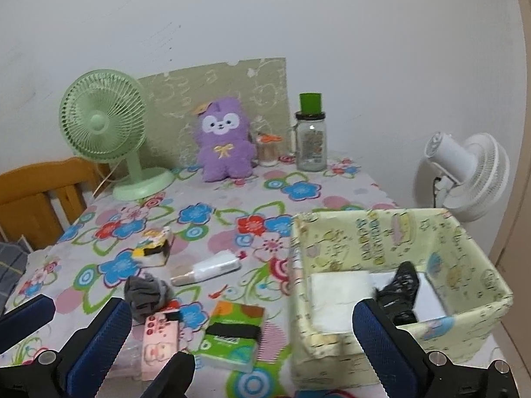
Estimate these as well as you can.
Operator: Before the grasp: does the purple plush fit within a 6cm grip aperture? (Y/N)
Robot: N
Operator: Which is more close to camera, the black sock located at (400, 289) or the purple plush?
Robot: The black sock
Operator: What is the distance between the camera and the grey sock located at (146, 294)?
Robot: 28.7cm
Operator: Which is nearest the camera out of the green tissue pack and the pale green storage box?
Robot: The pale green storage box
